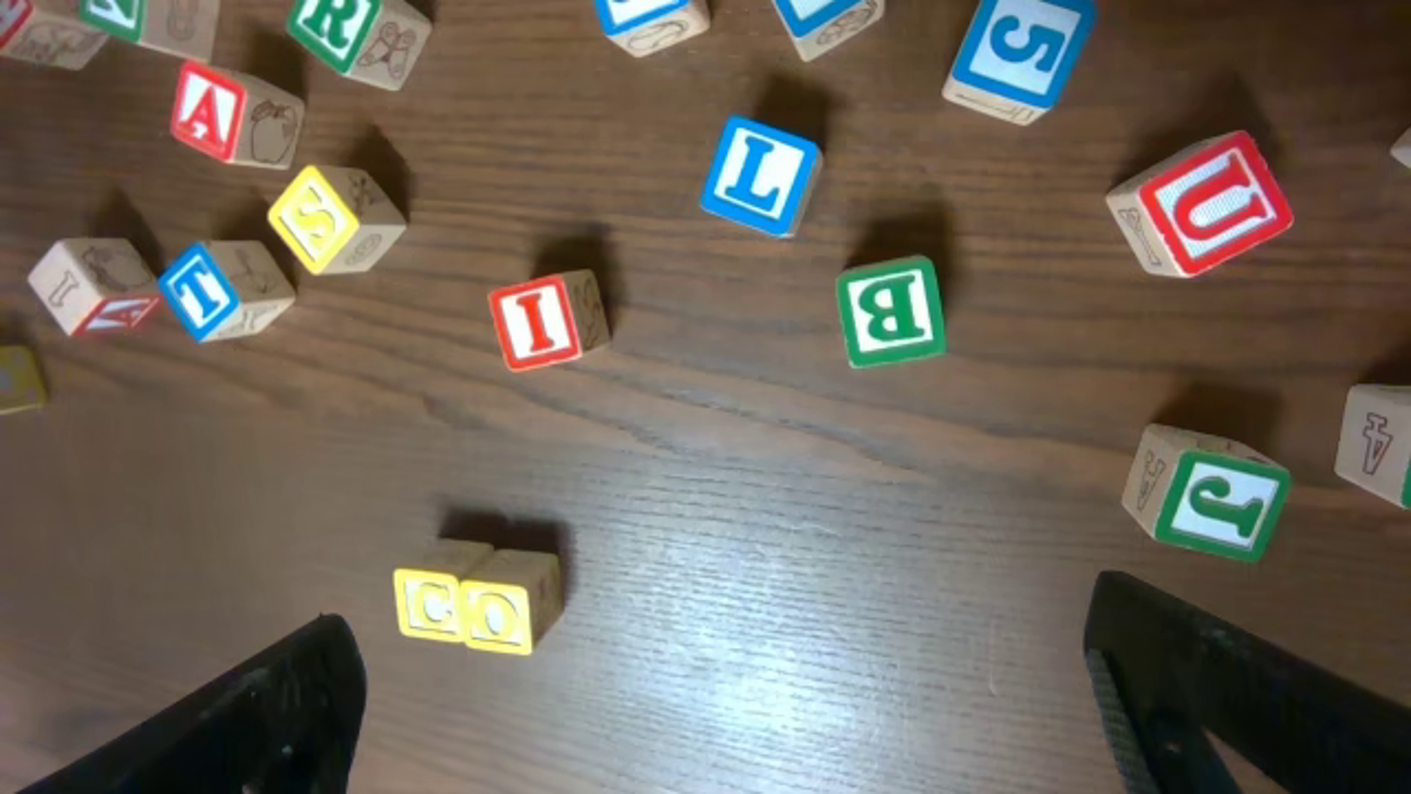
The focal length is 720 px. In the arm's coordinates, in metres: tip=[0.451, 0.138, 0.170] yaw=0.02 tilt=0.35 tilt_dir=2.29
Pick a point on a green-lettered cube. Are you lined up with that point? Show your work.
Green-lettered cube: at (889, 294)
Spot straight below the gripper: (811, 414)
Gap right in the image ≈ 0.025 m
Gap up in the image ≈ 0.045 m
Image right, in the arm's axes = (cos(yaw), sin(yaw)) = (cos(0.02), sin(0.02)) = (1.000, 0.020)
Image up, in the arm's axes = (-sin(yaw), cos(yaw)) = (-0.020, 1.000)
Move = gap right · image right + gap up · image up = 0.025 · (1.000, 0.020) + 0.045 · (-0.020, 1.000) = (0.024, 0.045) m
Target = tip + move = (0.451, 0.138) + (0.024, 0.045) = (0.475, 0.183) m
Length of the move = √(0.024² + 0.045²) = 0.051 m
Lined up (within 0.02 m)? 0.051 ≥ 0.02, so no
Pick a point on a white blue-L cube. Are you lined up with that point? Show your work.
White blue-L cube: at (766, 166)
Spot straight below the gripper: (811, 414)
Gap right in the image ≈ -0.013 m
Gap up in the image ≈ 0.084 m
Image right, in the arm's axes = (cos(yaw), sin(yaw)) = (cos(0.02), sin(0.02)) = (1.000, 0.020)
Image up, in the arm's axes = (-sin(yaw), cos(yaw)) = (-0.020, 1.000)
Move = gap right · image right + gap up · image up = -0.013 · (1.000, 0.020) + 0.084 · (-0.020, 1.000) = (-0.015, 0.084) m
Target = tip + move = (0.451, 0.138) + (-0.015, 0.084) = (0.436, 0.222) m
Length of the move = √((-0.015)² + 0.084²) = 0.085 m
Lined up (within 0.02 m)? 0.085 ≥ 0.02, so no
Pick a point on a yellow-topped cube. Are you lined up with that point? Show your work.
Yellow-topped cube: at (336, 219)
Spot straight below the gripper: (811, 414)
Gap right in the image ≈ -0.173 m
Gap up in the image ≈ 0.070 m
Image right, in the arm's axes = (cos(yaw), sin(yaw)) = (cos(0.02), sin(0.02)) = (1.000, 0.020)
Image up, in the arm's axes = (-sin(yaw), cos(yaw)) = (-0.020, 1.000)
Move = gap right · image right + gap up · image up = -0.173 · (1.000, 0.020) + 0.070 · (-0.020, 1.000) = (-0.174, 0.067) m
Target = tip + move = (0.451, 0.138) + (-0.174, 0.067) = (0.277, 0.205) m
Length of the move = √((-0.174)² + 0.067²) = 0.186 m
Lined up (within 0.02 m)? 0.186 ≥ 0.02, so no
